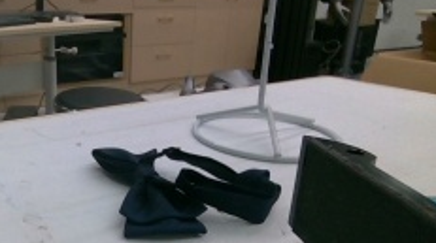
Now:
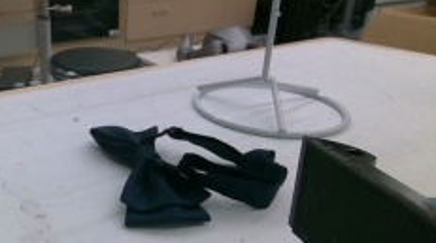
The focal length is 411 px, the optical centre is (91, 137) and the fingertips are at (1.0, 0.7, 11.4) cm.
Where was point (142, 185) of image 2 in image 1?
[140, 200]
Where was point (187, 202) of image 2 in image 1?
[184, 215]
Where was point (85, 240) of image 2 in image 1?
out of view
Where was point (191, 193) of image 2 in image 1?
[188, 207]
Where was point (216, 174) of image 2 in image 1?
[212, 188]
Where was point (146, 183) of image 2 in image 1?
[144, 198]
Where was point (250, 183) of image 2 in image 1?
[245, 197]
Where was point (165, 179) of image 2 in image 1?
[163, 195]
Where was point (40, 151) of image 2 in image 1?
[44, 171]
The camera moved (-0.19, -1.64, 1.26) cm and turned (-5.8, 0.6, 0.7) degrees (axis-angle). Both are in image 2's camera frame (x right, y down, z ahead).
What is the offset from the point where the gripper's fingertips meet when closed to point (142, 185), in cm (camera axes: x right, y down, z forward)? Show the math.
Match in image 1: (140, 200)
Lens distortion: small
Without the rotation = (140, 200) rotated by (5.8, -0.6, -0.7) degrees = (136, 157)
Shift in y = 157 − 185 = -28 px
Pixels from centre = 157 − 137 = 20 px
Depth = (focal length × move down − pixels from centre × move ahead) / shift = (411 × (-1.64) − 20 × 1.26) / (-28) = (-674.04 − 25.2) / (-28) = -699.24 / (-28) = 25.0 cm
Right of the camera = (x − centre x) × depth / focal length = (142 − 91) × 25.0 / 411 = 3.1 cm
Down from the camera = (y − centre y) × depth / focal length = (185 − 137) × 25.0 / 411 = 2.9 cm
From the fingertips = (right, down, depth) − fingertips = (3.1, 2.9, 25.0) − (1.0, 0.7, 11.4) = (2.1, 2.2, 13.6) cm
Between the fingers? no
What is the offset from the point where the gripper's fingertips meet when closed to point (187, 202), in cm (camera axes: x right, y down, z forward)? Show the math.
Match in image 1: (184, 215)
Lens distortion: small
Without the rotation = (184, 215) rotated by (5.8, -0.6, -0.7) degrees = (179, 171)
Shift in y = 171 − 202 = -31 px
Pixels from centre = 171 − 137 = 34 px
Depth = (focal length × move down − pixels from centre × move ahead) / shift = (411 × (-1.64) − 34 × 1.26) / (-31) = (-674.04 − 42.84) / (-31) = -716.88 / (-31) = 23.1 cm
Right of the camera = (x − centre x) × depth / focal length = (187 − 91) × 23.1 / 411 = 5.4 cm
Down from the camera = (y − centre y) × depth / focal length = (202 − 137) × 23.1 / 411 = 3.7 cm
From the fingertips = (right, down, depth) − fingertips = (5.4, 3.7, 23.1) − (1.0, 0.7, 11.4) = (4.4, 3.0, 11.7) cm
Between the fingers? no
